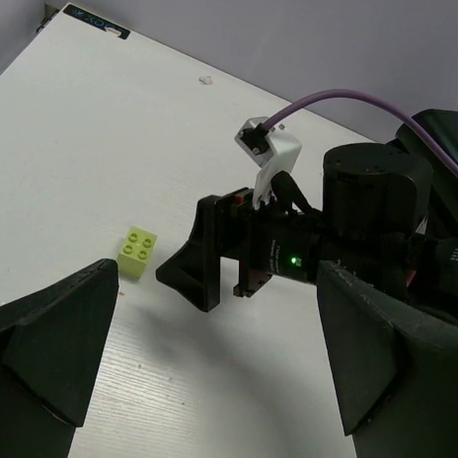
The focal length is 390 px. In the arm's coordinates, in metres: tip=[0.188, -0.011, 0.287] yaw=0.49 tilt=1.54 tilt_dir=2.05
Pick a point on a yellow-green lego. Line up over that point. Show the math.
Yellow-green lego: pixel (134, 253)
Where the gripper would land: (100, 412)
Error right in the image ≈ -0.001 m
Error up in the image ≈ 0.149 m
Image right, in the arm's axes = (cos(yaw), sin(yaw)) = (cos(0.49), sin(0.49)) = (0.882, 0.471)
Image up, in the arm's axes = (-sin(yaw), cos(yaw)) = (-0.471, 0.882)
Move = error right × image right + error up × image up = -0.001 × (0.882, 0.471) + 0.149 × (-0.471, 0.882) = (-0.071, 0.131) m
New position = tip + move = (0.188, -0.011) + (-0.071, 0.131) = (0.117, 0.120) m
Distance to move = √((-0.071)² + 0.131²) = 0.149 m
Lined up before moving (within 0.02 m)? 0.149 ≥ 0.02, so no
